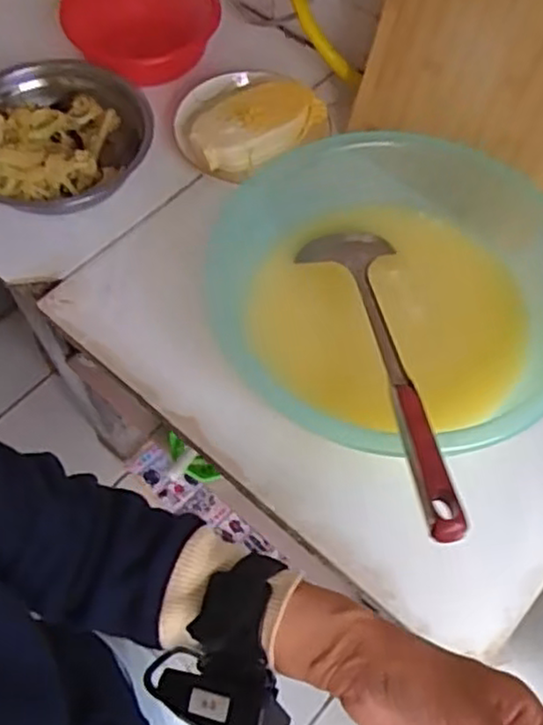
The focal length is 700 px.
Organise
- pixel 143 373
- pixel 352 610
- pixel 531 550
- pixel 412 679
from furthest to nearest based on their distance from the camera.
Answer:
pixel 143 373 → pixel 531 550 → pixel 352 610 → pixel 412 679

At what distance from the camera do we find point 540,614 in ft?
1.973

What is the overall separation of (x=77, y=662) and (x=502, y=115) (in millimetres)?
606

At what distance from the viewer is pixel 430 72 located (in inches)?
27.33

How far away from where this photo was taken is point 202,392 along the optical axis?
63.5 cm

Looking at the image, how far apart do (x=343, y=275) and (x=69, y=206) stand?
0.293 m

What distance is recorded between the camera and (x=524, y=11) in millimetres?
610

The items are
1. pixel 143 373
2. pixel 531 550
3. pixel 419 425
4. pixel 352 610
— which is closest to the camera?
pixel 352 610

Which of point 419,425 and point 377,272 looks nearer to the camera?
point 419,425

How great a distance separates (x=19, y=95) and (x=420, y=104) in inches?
16.49

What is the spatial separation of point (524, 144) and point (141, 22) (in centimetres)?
51.7

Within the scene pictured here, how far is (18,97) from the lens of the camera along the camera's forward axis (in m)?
0.751

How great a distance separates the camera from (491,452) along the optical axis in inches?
24.42

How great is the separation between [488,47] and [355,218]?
0.623ft

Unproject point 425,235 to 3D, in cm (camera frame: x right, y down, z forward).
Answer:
(14.8, -12.1, 67.5)

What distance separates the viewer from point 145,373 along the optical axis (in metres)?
0.639

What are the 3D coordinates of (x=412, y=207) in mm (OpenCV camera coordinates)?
(138, -152, 691)

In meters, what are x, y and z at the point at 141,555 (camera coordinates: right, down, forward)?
(-0.073, 0.107, 0.384)

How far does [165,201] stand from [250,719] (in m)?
0.554

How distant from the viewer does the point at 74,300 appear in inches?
26.50

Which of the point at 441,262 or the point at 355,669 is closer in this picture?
the point at 355,669

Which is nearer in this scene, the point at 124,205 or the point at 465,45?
the point at 465,45

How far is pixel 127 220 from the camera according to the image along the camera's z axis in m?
0.755
